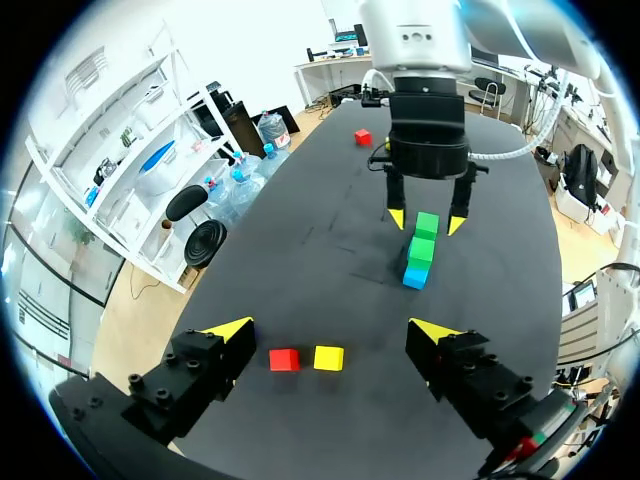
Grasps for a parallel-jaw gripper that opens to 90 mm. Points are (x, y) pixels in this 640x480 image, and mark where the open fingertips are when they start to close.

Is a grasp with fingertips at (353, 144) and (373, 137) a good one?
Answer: Yes

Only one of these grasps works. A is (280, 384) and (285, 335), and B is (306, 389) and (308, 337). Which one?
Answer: A

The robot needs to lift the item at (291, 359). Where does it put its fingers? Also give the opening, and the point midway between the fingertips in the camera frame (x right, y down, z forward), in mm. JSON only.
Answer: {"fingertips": [[267, 358], [307, 356]], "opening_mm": 62, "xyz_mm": [-60, 159, 261]}

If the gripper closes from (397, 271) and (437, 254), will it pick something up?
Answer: Yes

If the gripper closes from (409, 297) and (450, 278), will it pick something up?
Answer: No

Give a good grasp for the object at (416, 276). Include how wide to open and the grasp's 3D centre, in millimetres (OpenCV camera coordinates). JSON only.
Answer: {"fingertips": [[400, 261], [435, 269]], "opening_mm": 51, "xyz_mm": [120, 28, 267]}

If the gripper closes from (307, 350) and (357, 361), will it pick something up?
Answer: Yes

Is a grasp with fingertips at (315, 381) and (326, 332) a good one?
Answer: Yes

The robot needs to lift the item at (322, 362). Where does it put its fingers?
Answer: [[311, 356], [351, 359]]

